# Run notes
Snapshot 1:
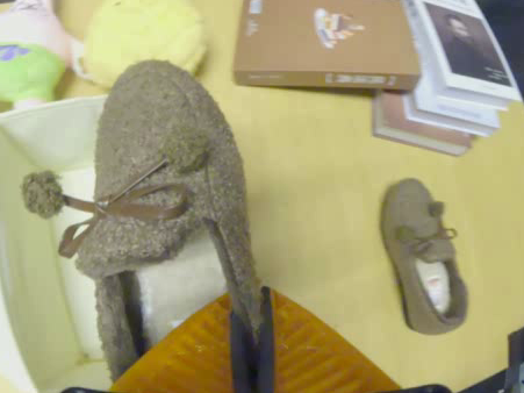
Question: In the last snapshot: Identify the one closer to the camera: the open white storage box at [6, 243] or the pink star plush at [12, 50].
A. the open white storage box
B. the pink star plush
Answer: A

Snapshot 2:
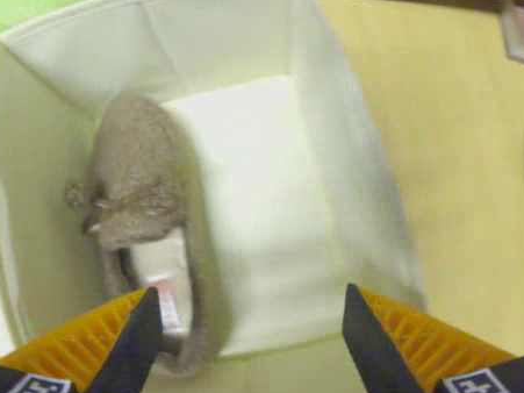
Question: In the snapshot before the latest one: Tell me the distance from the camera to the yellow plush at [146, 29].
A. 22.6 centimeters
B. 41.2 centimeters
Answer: B

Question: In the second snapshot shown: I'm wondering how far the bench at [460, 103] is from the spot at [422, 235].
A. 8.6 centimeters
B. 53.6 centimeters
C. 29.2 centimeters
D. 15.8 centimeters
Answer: D

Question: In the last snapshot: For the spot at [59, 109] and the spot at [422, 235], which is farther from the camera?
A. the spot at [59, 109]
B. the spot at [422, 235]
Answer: B

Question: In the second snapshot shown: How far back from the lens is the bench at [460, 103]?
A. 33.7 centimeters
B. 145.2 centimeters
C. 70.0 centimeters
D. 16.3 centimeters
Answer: A

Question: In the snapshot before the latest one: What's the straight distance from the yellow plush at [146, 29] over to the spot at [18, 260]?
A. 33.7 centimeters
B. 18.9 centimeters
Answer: A

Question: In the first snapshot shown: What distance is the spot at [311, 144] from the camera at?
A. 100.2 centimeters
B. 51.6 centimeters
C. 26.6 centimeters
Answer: B

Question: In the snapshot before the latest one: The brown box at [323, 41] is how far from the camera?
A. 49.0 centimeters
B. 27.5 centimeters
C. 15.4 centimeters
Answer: A

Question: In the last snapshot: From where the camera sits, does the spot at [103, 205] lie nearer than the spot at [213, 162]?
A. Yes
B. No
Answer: A

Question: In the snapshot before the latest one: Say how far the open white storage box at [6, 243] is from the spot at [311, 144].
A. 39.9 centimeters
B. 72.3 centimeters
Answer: A

